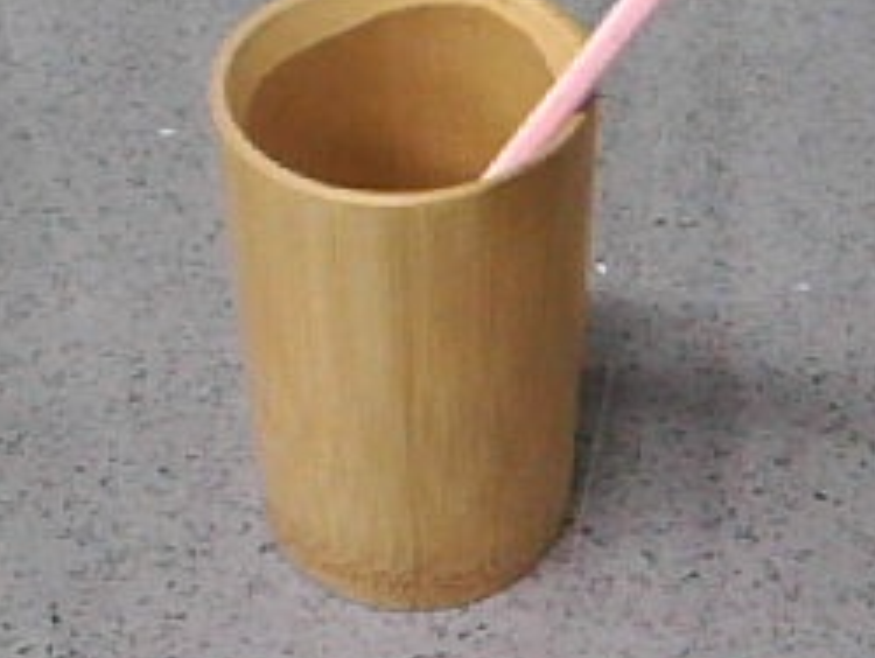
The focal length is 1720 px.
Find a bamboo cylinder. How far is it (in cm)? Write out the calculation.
Position in the image: (407, 288)
Edges: (238, 310), (585, 265)
Apparent size = √((585 - 238)² + (310 - 265)²) = 350 px
Actual size ≈ 7.4 cm
Depth = focal length × actual size / apparent size = 1720 × 7.4 / 350 = 36.4 cm
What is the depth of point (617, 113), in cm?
56.1
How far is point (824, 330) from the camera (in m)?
0.487
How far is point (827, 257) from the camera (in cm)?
51.2
